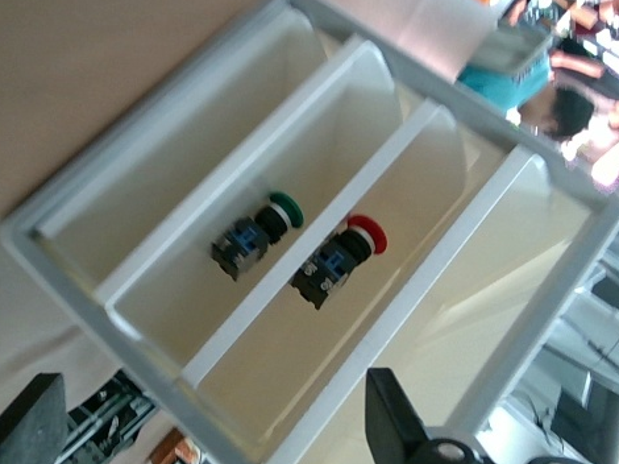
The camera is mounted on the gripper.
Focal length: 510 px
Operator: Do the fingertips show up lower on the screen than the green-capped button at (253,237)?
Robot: Yes
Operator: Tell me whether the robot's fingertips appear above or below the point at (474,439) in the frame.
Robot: Above
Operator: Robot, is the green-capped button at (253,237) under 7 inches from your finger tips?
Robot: No
